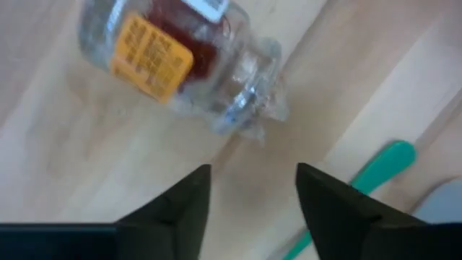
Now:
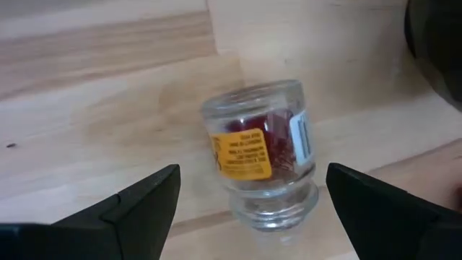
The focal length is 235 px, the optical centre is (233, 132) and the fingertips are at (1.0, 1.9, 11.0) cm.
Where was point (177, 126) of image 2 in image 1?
[111, 100]
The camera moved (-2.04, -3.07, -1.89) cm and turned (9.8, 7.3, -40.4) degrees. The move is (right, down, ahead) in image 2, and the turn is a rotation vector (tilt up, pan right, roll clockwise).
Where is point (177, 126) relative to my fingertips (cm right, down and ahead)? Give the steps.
In image 1: (111, 100)
Lens distortion: small
Corrected for the turn = (111, 100) rotated by (-9.8, -7.3, 40.4) degrees = (117, 53)
Disparity in y = 53 - 126 = -73 px
Pixels from centre = 53 - 132 = -79 px
Depth = (focal length * move down - pixels from centre * move ahead) / disparity = (235 * (-3.07) - (-79) * (-1.89)) / (-73) = (-721.45 - 149.31) / (-73) = -870.76 / (-73) = 11.9 cm
Right of the camera = (x - centre x) * depth / focal length = (177 - 233) * 11.9 / 235 = -2.8 cm
Down from the camera = (y - centre y) * depth / focal length = (126 - 132) * 11.9 / 235 = -0.3 cm
Offset = (right, down, depth) - fingertips = (-2.8, -0.3, 11.9) - (1.0, 1.9, 11.0) = (-3.8, -2.2, 0.9) cm
Between the fingers? no
